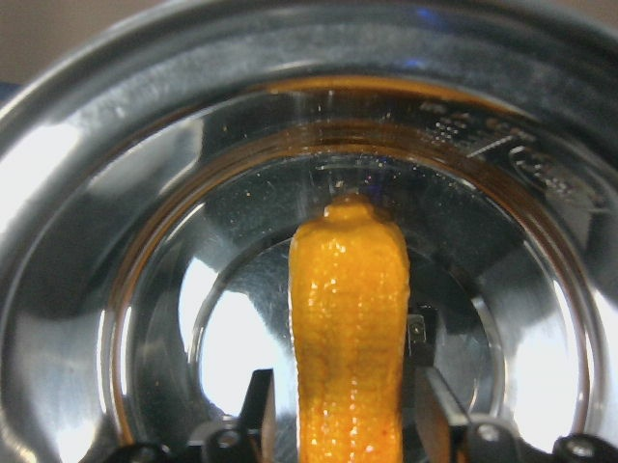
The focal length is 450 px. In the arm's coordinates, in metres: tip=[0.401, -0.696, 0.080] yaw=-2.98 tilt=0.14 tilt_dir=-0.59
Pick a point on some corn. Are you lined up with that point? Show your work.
Corn: at (349, 256)
Spot straight below the gripper: (345, 396)
Gap right in the image ~ 0.002 m
Gap up in the image ~ 0.051 m
Image right, in the arm's axes = (cos(yaw), sin(yaw)) = (cos(-2.98), sin(-2.98)) = (-0.987, -0.161)
Image up, in the arm's axes = (-sin(yaw), cos(yaw)) = (0.161, -0.987)
Move = gap right * image right + gap up * image up = 0.002 * (-0.987, -0.161) + 0.051 * (0.161, -0.987) = (0.006, -0.051) m
Goal = tip + move = (0.401, -0.696) + (0.006, -0.051) = (0.407, -0.747) m
Length of the move = sqrt(0.006**2 + (-0.051)**2) = 0.051 m
Lined up (within 0.02 m)? 0.051 >= 0.02, so no
